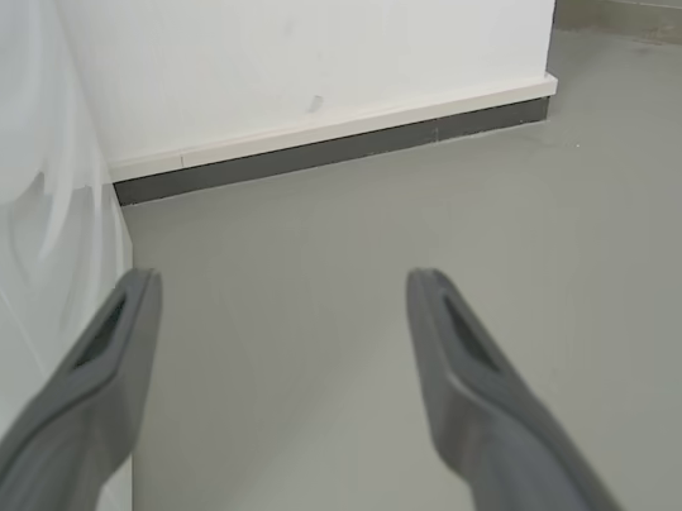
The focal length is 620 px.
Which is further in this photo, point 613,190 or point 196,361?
point 613,190

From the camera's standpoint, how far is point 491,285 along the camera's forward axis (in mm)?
788

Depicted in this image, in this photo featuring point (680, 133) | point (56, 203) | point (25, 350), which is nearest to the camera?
point (25, 350)

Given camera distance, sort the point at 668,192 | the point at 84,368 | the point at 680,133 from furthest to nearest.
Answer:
1. the point at 680,133
2. the point at 668,192
3. the point at 84,368

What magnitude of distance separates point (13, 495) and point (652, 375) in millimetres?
713

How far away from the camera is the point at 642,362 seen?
69.1cm

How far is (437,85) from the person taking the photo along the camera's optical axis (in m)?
0.964

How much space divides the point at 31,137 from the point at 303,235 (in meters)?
0.452

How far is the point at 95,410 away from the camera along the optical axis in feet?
0.262

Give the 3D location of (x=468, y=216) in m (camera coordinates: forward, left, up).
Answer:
(0.888, -0.173, 0.055)

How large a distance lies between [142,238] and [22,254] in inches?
19.94

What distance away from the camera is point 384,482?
1.942 ft

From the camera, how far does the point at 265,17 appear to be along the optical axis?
838mm

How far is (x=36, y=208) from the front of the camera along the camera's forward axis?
449 millimetres

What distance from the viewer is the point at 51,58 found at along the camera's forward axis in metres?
0.599

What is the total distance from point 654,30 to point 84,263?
47.39 inches

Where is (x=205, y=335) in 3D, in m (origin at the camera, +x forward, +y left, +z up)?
(0.742, 0.165, -0.096)

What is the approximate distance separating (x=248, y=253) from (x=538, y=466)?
0.790 m

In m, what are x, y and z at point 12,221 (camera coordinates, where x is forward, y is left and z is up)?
(0.388, 0.216, 0.023)

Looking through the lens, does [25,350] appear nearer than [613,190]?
Yes

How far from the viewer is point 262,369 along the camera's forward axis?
0.698 meters

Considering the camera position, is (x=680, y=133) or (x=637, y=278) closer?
(x=637, y=278)

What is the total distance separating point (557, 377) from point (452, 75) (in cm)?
49.0
